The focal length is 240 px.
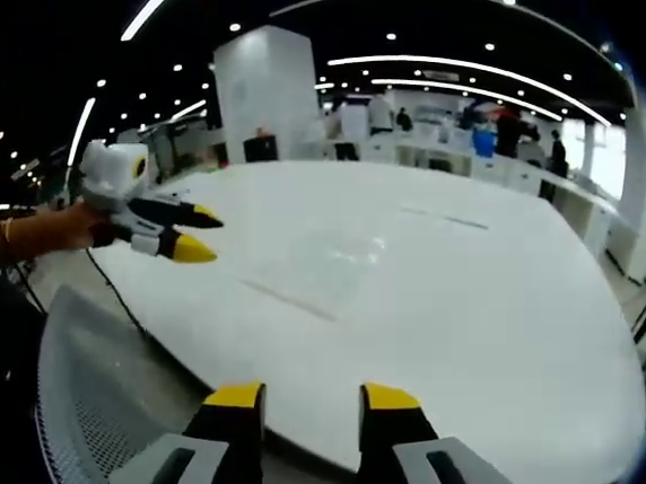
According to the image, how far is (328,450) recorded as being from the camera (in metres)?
0.150

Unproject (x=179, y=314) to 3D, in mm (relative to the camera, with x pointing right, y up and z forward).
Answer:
(-225, -108, 312)

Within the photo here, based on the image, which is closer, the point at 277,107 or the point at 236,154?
the point at 277,107

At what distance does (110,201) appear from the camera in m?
0.173

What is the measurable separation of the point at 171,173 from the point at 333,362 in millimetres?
5576

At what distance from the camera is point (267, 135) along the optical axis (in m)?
2.516

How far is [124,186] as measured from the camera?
0.183 meters

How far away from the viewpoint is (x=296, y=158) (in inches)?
110.99

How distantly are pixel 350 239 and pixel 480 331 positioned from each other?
0.989ft

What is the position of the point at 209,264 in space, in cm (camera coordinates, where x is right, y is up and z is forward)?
(-22.4, -4.1, 43.3)

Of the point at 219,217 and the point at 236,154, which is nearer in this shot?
the point at 219,217

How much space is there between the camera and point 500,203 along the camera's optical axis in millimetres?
687

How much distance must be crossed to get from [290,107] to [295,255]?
2714mm

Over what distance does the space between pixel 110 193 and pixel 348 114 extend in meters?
2.550

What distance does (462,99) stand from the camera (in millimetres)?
3952

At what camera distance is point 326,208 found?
644 millimetres

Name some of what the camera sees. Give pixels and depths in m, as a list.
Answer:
- white pillar (269,94): 2.328 m
- bag (330,263): 0.411 m

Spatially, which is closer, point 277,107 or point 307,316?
point 307,316
